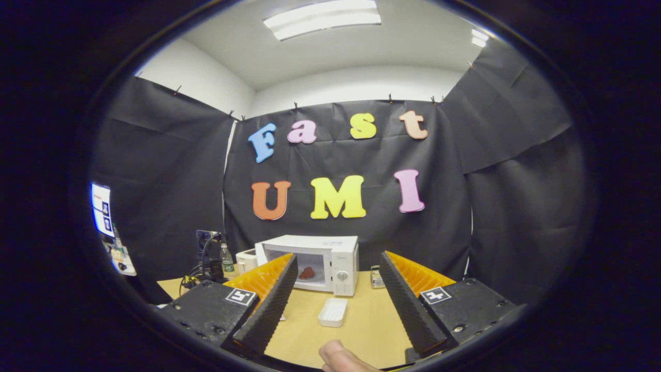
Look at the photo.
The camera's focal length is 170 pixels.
more distant of the white microwave at (330, 253) / the empty white tray at (333, 312): the white microwave
camera depth of point (289, 128): 1.245 meters
range to point (300, 129): 1.229 meters
nearest pick (point (281, 205), point (241, 80)): point (281, 205)
farther object (point (341, 95) | point (263, 174)): point (341, 95)
distance from the white microwave at (330, 253) to point (263, 174): 0.867 meters
depth to point (404, 242): 0.906 meters
